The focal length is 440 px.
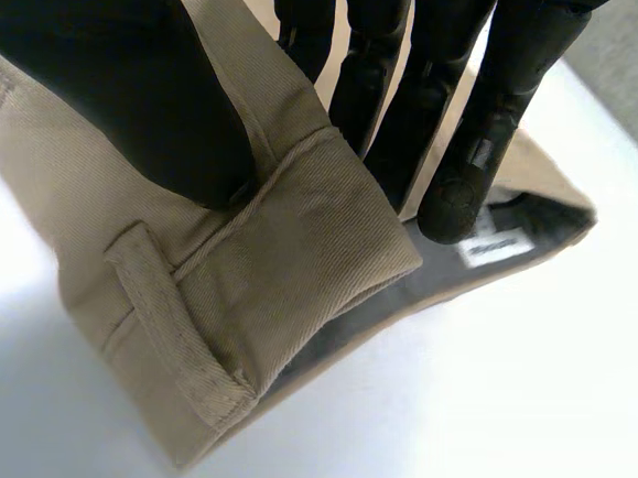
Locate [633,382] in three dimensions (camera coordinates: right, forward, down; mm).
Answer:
(197, 274, 90)

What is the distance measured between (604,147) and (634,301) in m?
0.249

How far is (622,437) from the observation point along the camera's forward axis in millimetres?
242

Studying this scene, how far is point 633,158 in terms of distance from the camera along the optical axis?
21.38 inches

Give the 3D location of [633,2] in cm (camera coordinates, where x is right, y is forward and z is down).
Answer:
(40.3, 55.2, -30.3)

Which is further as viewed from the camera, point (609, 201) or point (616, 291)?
point (609, 201)

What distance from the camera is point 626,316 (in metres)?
0.313

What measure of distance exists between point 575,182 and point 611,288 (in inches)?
4.51

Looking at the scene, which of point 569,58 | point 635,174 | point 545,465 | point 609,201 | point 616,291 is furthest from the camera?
point 569,58

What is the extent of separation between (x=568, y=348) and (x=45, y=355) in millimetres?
264

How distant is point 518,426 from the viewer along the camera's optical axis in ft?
0.677

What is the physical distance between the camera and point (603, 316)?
0.296 metres

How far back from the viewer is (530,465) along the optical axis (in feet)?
0.656

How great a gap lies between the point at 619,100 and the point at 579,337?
0.477m

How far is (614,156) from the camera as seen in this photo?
19.79 inches

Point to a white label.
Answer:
(489, 248)

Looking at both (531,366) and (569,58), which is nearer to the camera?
(531,366)

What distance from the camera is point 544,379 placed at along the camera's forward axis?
0.233 meters
